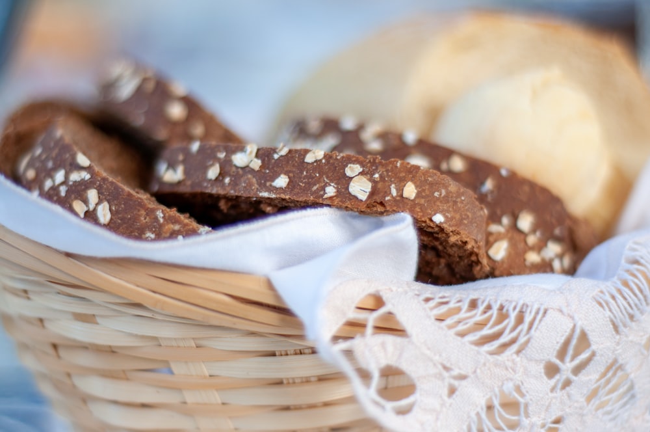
Along the camera's viewing axis, the dark rye bread slice at [336, 187] is 24.9 centimeters out.
Along the camera's viewing axis, the spot at pixel [502, 308] is 24.0 centimeters out.
Along the camera's viewing axis, the spot at pixel [630, 250] is 26.4 centimeters out.
Along the camera's viewing axis, the spot at pixel [203, 329] is 23.8 centimeters out.
Along the camera's viewing axis, the spot at pixel [194, 326] is 23.8 centimeters out.
The spot at pixel [194, 326] and the dark rye bread slice at [336, 187] are 5.5 centimeters apart.
